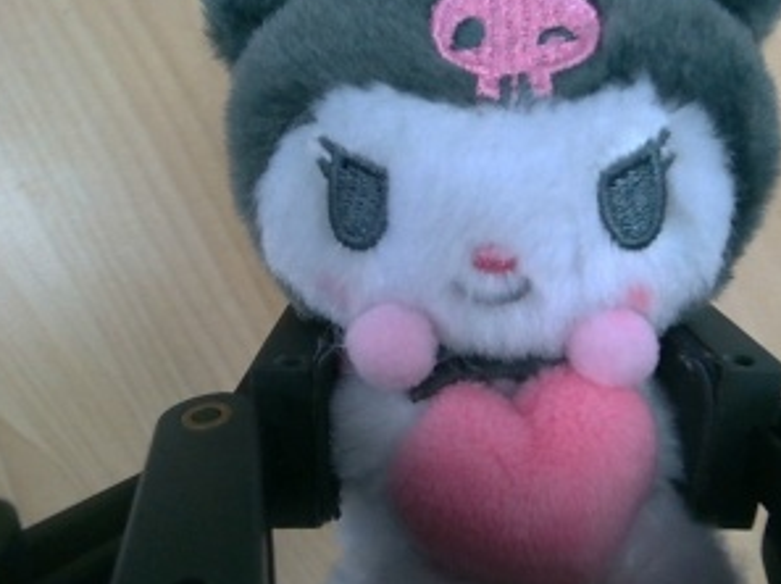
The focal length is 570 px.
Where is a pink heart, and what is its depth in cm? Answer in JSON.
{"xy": [521, 472], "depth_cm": 6.8}
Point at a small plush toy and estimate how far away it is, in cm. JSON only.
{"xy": [503, 124], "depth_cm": 6.9}
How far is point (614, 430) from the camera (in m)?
0.07
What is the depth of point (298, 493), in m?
0.08
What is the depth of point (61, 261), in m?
0.23
